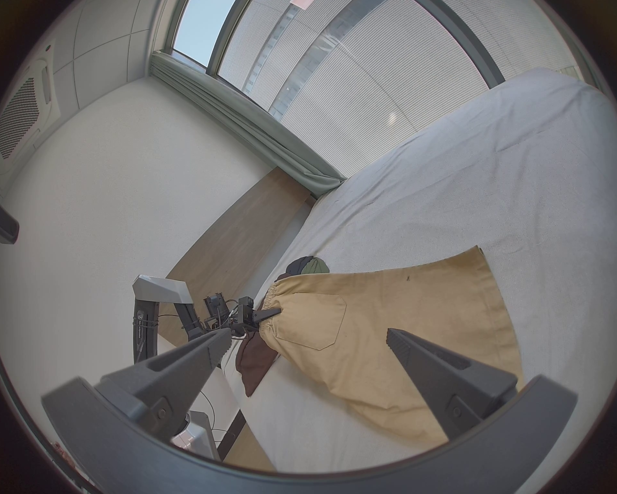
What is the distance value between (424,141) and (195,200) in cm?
137.3

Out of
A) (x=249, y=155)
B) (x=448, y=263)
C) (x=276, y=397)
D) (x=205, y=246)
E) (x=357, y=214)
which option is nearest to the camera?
(x=448, y=263)

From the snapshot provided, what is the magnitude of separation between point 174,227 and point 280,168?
2.966ft

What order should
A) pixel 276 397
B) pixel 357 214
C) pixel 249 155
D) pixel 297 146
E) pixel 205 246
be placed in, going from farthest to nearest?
pixel 249 155
pixel 297 146
pixel 205 246
pixel 357 214
pixel 276 397

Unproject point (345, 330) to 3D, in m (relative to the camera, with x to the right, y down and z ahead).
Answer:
(0.069, 0.155, 0.287)

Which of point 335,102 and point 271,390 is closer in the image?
point 271,390

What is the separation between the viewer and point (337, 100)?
92.6cm

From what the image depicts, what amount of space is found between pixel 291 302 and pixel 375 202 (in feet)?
1.585

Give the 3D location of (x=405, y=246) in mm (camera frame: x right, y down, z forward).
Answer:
(224, -1, 356)

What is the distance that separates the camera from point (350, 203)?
807 mm

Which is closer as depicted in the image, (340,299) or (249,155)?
(340,299)

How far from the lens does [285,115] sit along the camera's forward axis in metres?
1.111

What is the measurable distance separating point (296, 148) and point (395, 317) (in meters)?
1.299

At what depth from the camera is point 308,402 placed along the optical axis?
0.842 feet

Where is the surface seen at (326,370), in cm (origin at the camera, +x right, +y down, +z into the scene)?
(3.1, 20.8, 24.1)

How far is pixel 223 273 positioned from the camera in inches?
35.93

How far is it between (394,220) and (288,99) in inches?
49.36

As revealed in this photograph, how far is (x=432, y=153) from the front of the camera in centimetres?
50.4

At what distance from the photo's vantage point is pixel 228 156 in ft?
3.904

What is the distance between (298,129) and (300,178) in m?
0.405

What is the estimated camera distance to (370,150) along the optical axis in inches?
43.42

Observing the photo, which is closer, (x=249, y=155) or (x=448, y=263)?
(x=448, y=263)

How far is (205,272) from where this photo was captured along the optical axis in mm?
862
